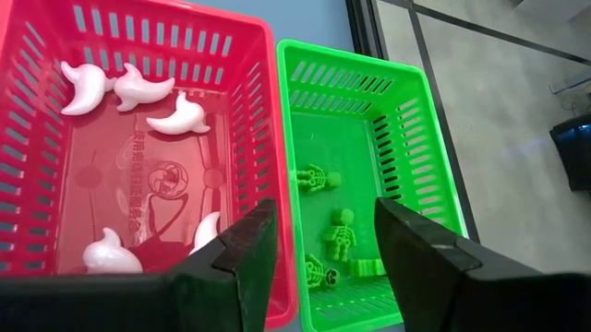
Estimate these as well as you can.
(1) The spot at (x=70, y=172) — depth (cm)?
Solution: 15.2 centimeters
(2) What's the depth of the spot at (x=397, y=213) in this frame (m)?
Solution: 0.089 meters
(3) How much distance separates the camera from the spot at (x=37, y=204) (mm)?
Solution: 132 millimeters
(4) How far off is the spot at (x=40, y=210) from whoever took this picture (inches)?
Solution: 5.3 inches
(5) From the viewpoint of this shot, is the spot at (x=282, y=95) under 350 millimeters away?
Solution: Yes
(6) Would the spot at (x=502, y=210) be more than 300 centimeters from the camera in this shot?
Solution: No
